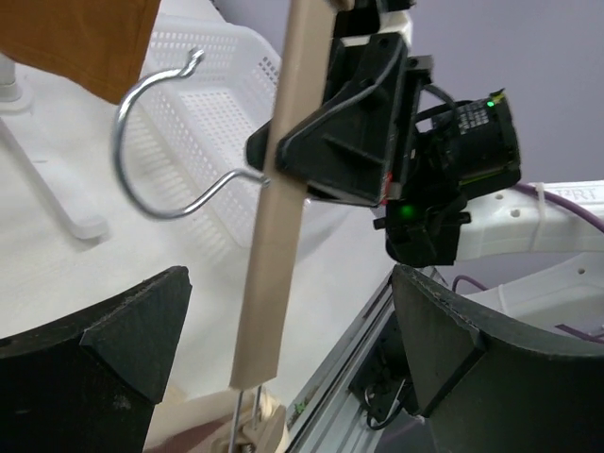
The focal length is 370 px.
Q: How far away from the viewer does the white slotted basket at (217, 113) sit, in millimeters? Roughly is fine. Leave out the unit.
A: 614
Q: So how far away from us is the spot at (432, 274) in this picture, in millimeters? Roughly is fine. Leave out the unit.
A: 790
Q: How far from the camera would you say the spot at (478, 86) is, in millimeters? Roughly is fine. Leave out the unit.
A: 632
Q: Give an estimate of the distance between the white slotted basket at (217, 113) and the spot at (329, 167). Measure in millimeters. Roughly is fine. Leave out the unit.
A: 484
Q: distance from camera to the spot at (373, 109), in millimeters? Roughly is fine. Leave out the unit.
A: 215
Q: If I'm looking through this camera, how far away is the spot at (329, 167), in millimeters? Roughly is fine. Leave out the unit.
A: 187
